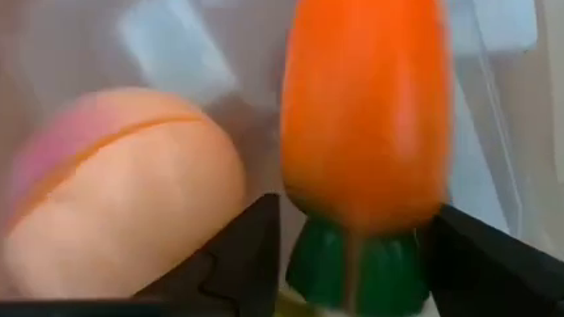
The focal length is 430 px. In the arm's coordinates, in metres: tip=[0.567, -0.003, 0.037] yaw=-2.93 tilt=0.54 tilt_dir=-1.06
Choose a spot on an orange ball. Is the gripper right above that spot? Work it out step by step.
Orange ball: pixel (127, 177)
Spot straight below the gripper: (343, 215)
Offset right in the image ≈ -0.041 m
Offset up in the image ≈ 0.008 m
Image right, in the arm's axes = (cos(yaw), sin(yaw)) = (cos(-2.93), sin(-2.93)) = (-0.978, -0.210)
Image up, in the arm's axes = (-sin(yaw), cos(yaw)) = (0.210, -0.978)
Move = offset right * image right + offset up * image up = -0.041 * (-0.978, -0.210) + 0.008 * (0.210, -0.978) = (0.042, 0.001) m
Goal = tip + move = (0.567, -0.003) + (0.042, 0.001) = (0.609, -0.002) m
Distance to move = sqrt(0.042^2 + 0.001^2) = 0.042 m
Lined up (within 0.02 m)? 0.042 >= 0.02, so no
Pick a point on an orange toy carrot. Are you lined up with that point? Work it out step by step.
Orange toy carrot: pixel (365, 127)
Spot straight below the gripper: (343, 215)
Offset right in the image ≈ 0.008 m
Offset up in the image ≈ 0.017 m
Image right, in the arm's axes = (cos(yaw), sin(yaw)) = (cos(-2.93), sin(-2.93)) = (-0.978, -0.210)
Image up, in the arm's axes = (-sin(yaw), cos(yaw)) = (0.210, -0.978)
Move = offset right * image right + offset up * image up = 0.008 * (-0.978, -0.210) + 0.017 * (0.210, -0.978) = (-0.004, -0.018) m
Goal = tip + move = (0.567, -0.003) + (-0.004, -0.018) = (0.563, -0.021) m
Distance to move = sqrt((-0.004)^2 + (-0.018)^2) = 0.018 m
Lined up (within 0.02 m)? 0.018 < 0.02, so yes
